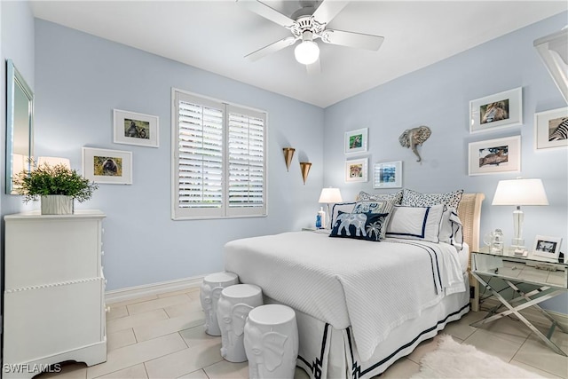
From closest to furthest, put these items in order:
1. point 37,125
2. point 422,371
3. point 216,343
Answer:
point 422,371, point 216,343, point 37,125

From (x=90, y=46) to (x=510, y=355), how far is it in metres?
4.63

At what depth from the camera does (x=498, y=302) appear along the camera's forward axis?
2.69 meters

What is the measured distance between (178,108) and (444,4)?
2.95m

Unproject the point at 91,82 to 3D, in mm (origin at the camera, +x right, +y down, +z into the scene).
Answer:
(-2010, -1114, 2816)

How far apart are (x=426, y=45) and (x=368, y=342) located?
3041mm

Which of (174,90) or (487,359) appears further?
(174,90)

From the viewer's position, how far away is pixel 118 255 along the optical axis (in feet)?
9.65

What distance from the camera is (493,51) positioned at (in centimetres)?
284

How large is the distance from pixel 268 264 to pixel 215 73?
2808 mm

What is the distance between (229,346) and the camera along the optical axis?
73.6 inches

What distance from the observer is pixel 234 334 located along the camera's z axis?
185 cm

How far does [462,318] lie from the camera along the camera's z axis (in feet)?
8.38

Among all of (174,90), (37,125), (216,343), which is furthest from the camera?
(174,90)

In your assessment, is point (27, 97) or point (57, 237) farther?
point (27, 97)

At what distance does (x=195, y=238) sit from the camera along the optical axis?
350 cm

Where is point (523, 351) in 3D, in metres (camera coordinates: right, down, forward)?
(1.77, 1.20, 1.99)

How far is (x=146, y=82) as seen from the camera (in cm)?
316

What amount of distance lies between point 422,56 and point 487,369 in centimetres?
311

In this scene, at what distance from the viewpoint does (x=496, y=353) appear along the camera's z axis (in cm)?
196

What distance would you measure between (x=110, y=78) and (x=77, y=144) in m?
0.80

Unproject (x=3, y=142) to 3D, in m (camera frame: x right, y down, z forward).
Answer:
(-1.79, -0.30, 1.72)

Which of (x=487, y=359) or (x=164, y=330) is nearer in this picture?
(x=487, y=359)
